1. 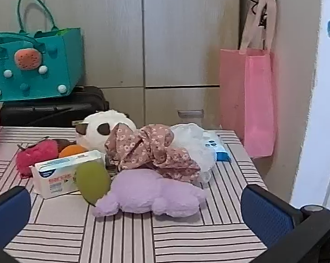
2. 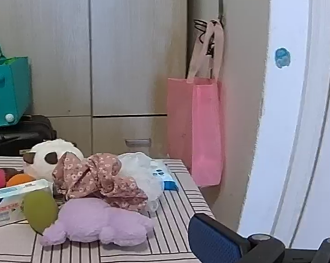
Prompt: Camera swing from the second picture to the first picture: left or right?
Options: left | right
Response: left

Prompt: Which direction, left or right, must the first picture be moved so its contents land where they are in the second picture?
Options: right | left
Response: left

